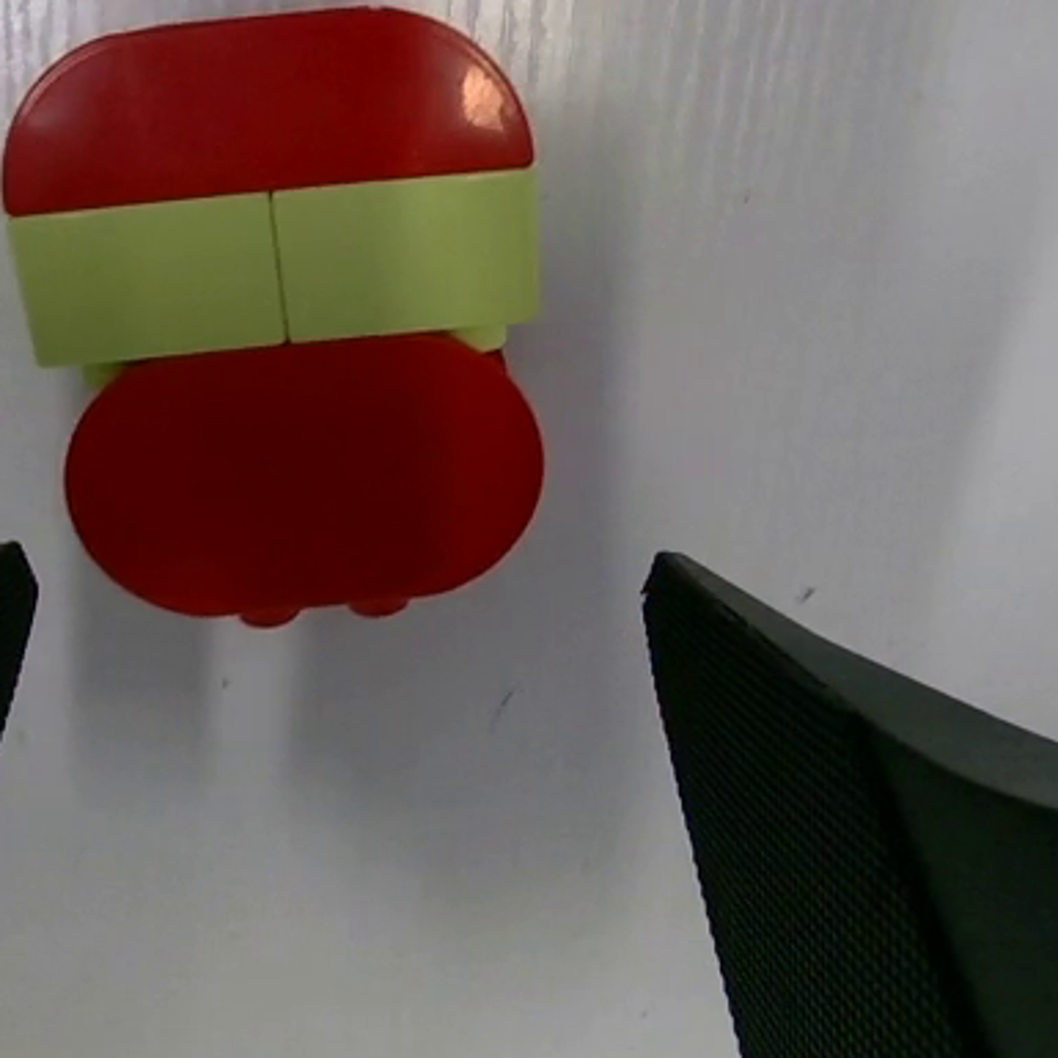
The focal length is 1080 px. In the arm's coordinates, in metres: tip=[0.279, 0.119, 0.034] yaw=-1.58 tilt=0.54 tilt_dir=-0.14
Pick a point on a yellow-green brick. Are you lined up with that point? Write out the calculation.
Yellow-green brick: pixel (419, 254)
Spot straight below the gripper: (332, 568)
Gap right in the image ≈ 0.011 m
Gap up in the image ≈ 0.045 m
Image right, in the arm's axes = (cos(yaw), sin(yaw)) = (cos(-1.58), sin(-1.58)) = (-0.009, -1.000)
Image up, in the arm's axes = (-sin(yaw), cos(yaw)) = (1.000, -0.009)
Move = gap right × image right + gap up × image up = 0.011 × (-0.009, -1.000) + 0.045 × (1.000, -0.009) = (0.045, -0.011) m
Goal = tip + move = (0.279, 0.119) + (0.045, -0.011) = (0.324, 0.108) m
Distance to move = √(0.045² + (-0.011)²) = 0.046 m
Lined up (within 0.02 m)? 0.046 ≥ 0.02, so no
